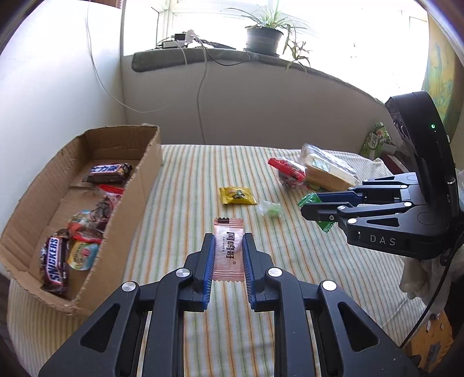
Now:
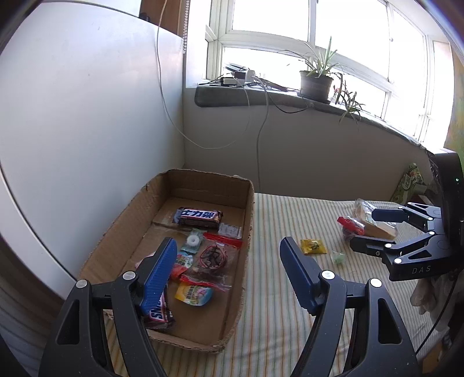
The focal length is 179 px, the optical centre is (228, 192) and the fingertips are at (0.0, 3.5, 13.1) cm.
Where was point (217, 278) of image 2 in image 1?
[102, 232]
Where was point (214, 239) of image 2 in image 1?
[109, 191]
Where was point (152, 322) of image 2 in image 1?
[52, 285]
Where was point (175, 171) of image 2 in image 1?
[91, 132]
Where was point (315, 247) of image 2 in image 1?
[239, 196]
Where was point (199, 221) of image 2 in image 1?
[104, 177]
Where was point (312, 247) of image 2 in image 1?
[233, 196]
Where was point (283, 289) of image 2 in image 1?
[189, 249]
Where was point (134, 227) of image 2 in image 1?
[50, 191]
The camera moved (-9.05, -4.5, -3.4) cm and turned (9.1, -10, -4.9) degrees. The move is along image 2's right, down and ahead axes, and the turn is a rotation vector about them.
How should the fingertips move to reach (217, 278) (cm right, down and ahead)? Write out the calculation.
Match in image 1: (102, 232)
Lens distortion: too large to triangulate
Depth by eye ≈ 20.5 cm
Right of the camera ≈ -1.4 cm
Down from the camera ≈ 10.7 cm
From the fingertips = (right, down, depth) - fingertips = (-1.4, 10.7, 20.5) - (0.0, 3.5, 13.1) = (-1.4, 7.2, 7.4) cm
Would the fingertips close on that exact spot? no
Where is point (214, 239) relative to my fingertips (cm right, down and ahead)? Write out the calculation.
Match in image 1: (109, 191)
Lens distortion: too large to triangulate
Depth by eye ≈ 23.8 cm
Right of the camera ≈ -2.0 cm
Down from the camera ≈ 6.5 cm
From the fingertips = (right, down, depth) - fingertips = (-2.0, 6.5, 23.8) - (0.0, 3.5, 13.1) = (-2.0, 3.0, 10.7) cm
Would the fingertips close on that exact spot? no
